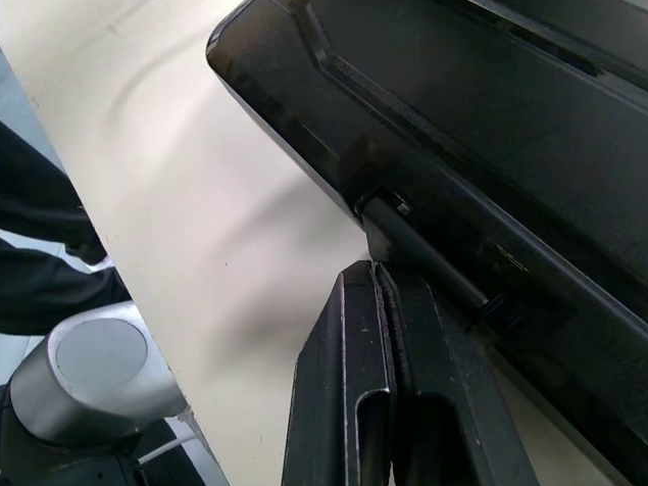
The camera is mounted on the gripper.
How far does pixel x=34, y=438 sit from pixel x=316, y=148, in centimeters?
29.6 centimeters

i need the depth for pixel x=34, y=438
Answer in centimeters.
26.1 centimeters

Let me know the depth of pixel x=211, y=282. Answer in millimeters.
136 millimeters

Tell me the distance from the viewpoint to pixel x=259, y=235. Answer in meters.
0.136 meters

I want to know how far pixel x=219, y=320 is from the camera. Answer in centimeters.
12.9 centimeters

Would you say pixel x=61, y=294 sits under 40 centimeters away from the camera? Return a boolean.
False

